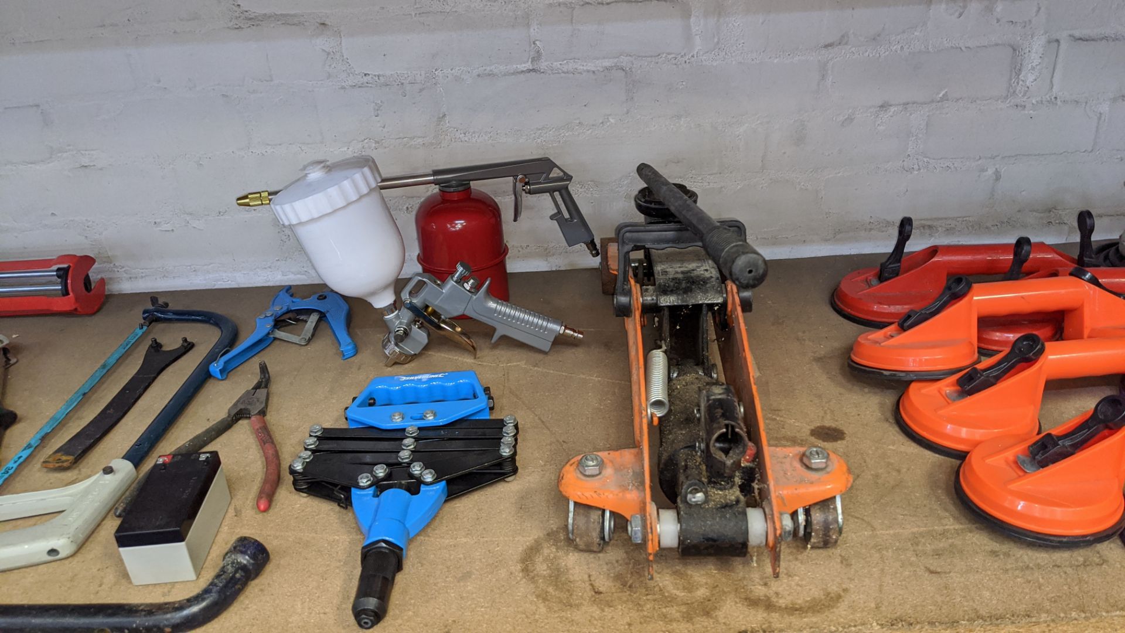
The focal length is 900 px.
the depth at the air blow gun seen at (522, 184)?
~86.4 centimetres.
